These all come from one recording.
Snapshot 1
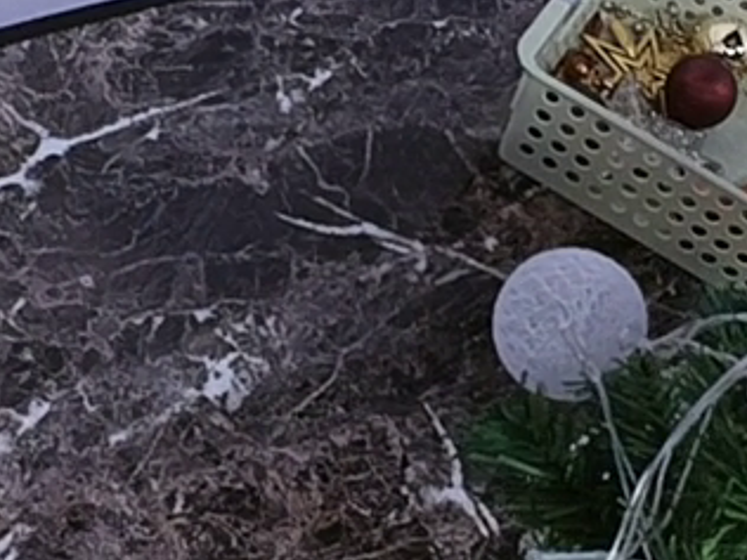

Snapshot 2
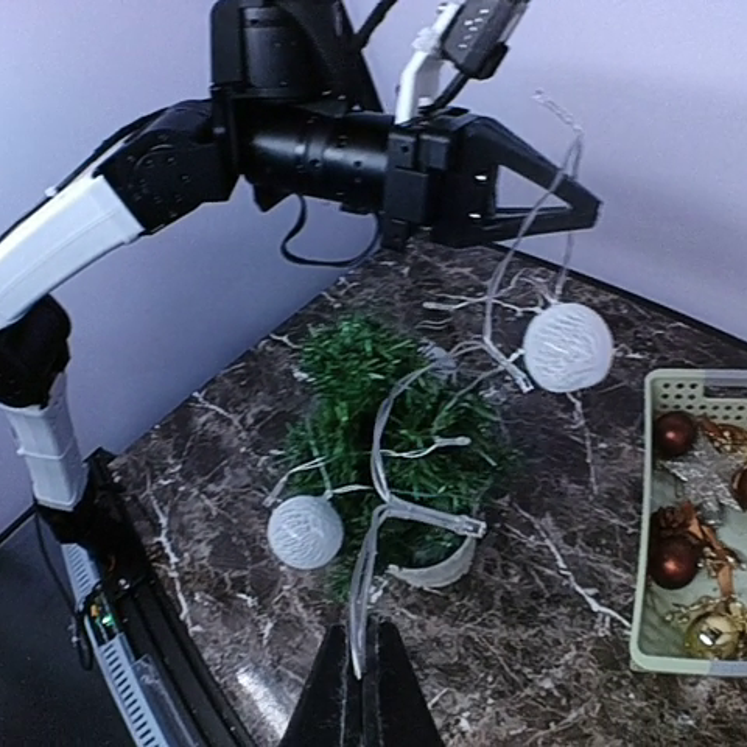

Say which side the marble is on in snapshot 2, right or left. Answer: right
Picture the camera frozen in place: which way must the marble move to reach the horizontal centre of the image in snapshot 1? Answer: right
